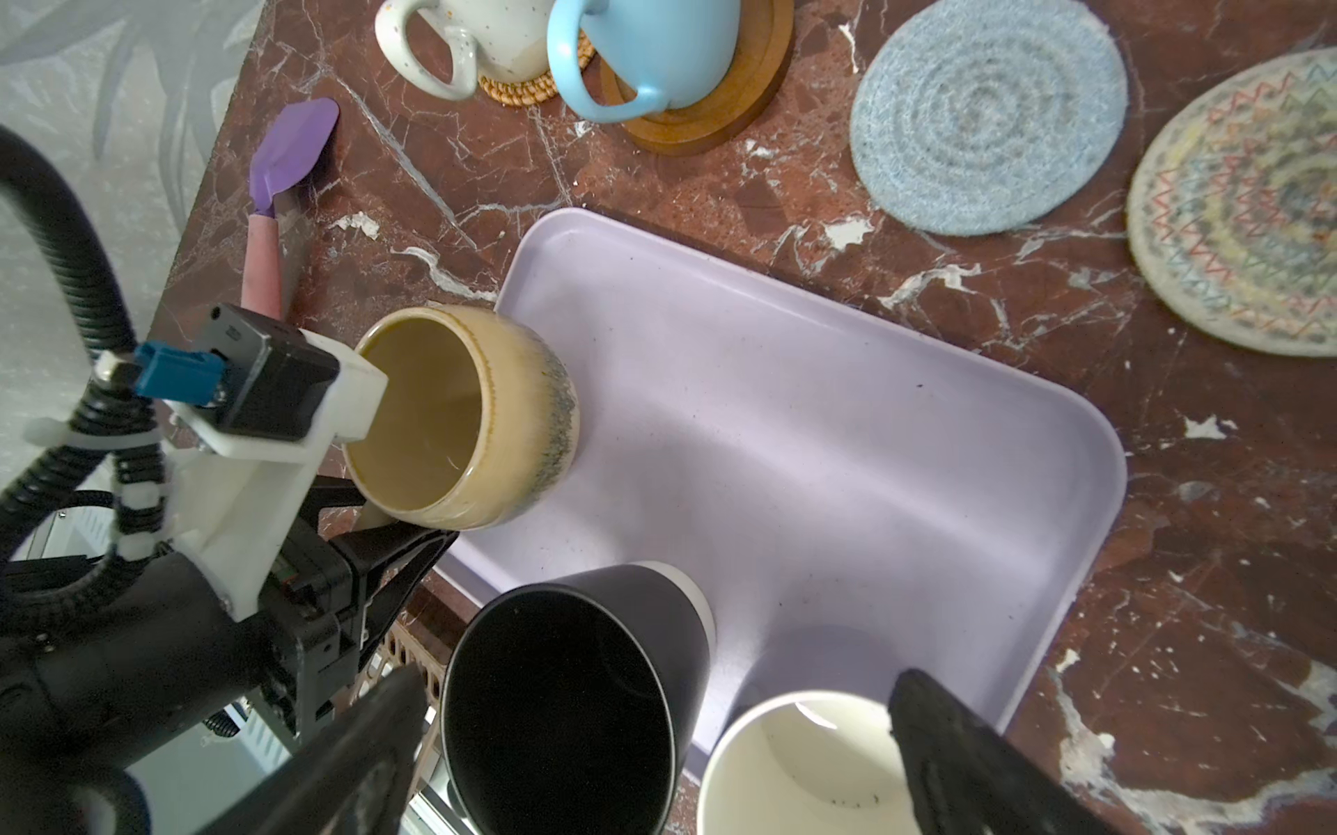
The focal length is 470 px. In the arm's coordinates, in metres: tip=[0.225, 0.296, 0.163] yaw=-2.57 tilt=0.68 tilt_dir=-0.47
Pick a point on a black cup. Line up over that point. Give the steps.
Black cup: pixel (572, 687)
Going straight down, the gripper lands at: (760, 560)
Gap right in the picture ≈ -0.086 m
Gap up in the picture ≈ -0.055 m
Picture right, in the arm's axes = (cos(yaw), sin(yaw)) = (cos(-2.57), sin(-2.57)) = (-0.841, -0.541)
Picture up, in the arm's axes = (-sin(yaw), cos(yaw)) = (0.541, -0.841)
Move = gap right * picture right + gap up * picture up = -0.086 * (-0.841, -0.541) + (-0.055) * (0.541, -0.841) = (0.043, 0.093) m
Goal = tip + move = (0.225, 0.296) + (0.043, 0.093) = (0.268, 0.389) m
Length of the move = sqrt(0.043^2 + 0.093^2) = 0.102 m
Lined up already (within 0.02 m)? 0.102 >= 0.02, so no
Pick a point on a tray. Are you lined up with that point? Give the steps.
Tray: pixel (796, 404)
Going straight down, the gripper lands at: (760, 560)
Gap right in the picture ≈ 0.020 m
Gap up in the picture ≈ 0.072 m
Picture right, in the arm's axes = (cos(yaw), sin(yaw)) = (cos(-2.57), sin(-2.57)) = (-0.841, -0.541)
Picture up, in the arm's axes = (-sin(yaw), cos(yaw)) = (0.541, -0.841)
Move = gap right * picture right + gap up * picture up = 0.020 * (-0.841, -0.541) + 0.072 * (0.541, -0.841) = (0.022, -0.071) m
Goal = tip + move = (0.225, 0.296) + (0.022, -0.071) = (0.247, 0.225) m
Length of the move = sqrt(0.022^2 + (-0.071)^2) = 0.074 m
Lined up (within 0.02 m)? 0.074 >= 0.02, so no
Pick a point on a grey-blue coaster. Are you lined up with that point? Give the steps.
Grey-blue coaster: pixel (987, 115)
Going straight down, the gripper lands at: (760, 560)
Gap right in the picture ≈ 0.108 m
Gap up in the picture ≈ 0.188 m
Picture right, in the arm's axes = (cos(yaw), sin(yaw)) = (cos(-2.57), sin(-2.57)) = (-0.841, -0.541)
Picture up, in the arm's axes = (-sin(yaw), cos(yaw)) = (0.541, -0.841)
Move = gap right * picture right + gap up * picture up = 0.108 * (-0.841, -0.541) + 0.188 * (0.541, -0.841) = (0.011, -0.217) m
Goal = tip + move = (0.225, 0.296) + (0.011, -0.217) = (0.236, 0.079) m
Length of the move = sqrt(0.011^2 + (-0.217)^2) = 0.217 m
Lined up (within 0.02 m)? 0.217 >= 0.02, so no
